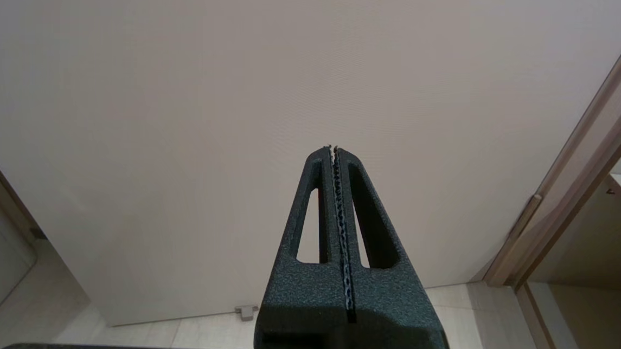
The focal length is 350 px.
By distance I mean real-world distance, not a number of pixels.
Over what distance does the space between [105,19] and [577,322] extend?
104.5 centimetres

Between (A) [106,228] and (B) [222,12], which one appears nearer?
(B) [222,12]

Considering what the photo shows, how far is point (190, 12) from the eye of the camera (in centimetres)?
37.4

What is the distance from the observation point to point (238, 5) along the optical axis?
1.238ft

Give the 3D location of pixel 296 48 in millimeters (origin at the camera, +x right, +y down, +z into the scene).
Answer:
(-18, -151, 419)

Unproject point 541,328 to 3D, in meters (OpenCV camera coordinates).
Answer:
(0.516, 0.345, 0.794)

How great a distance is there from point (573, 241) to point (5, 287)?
134.0 centimetres

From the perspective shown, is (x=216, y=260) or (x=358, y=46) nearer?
(x=358, y=46)

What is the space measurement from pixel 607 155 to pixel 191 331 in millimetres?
880

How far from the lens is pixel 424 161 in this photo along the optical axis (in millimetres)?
580

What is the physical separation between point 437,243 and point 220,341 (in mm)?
519

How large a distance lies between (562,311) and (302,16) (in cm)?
86.7

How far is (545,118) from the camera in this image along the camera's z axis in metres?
0.56

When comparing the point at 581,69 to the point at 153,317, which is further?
the point at 153,317

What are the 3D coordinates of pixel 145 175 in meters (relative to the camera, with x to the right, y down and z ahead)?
(-0.245, 0.001, 0.504)

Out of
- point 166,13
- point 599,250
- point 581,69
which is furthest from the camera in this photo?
point 599,250

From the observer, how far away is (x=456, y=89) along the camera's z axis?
498 millimetres

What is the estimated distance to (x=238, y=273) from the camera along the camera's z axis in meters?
0.71

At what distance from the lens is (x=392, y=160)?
568 mm

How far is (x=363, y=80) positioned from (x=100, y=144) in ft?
1.19

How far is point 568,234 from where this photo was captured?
2.400 feet

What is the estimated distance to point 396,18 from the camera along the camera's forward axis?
417mm

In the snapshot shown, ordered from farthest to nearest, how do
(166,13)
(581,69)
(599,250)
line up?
(599,250) → (581,69) → (166,13)
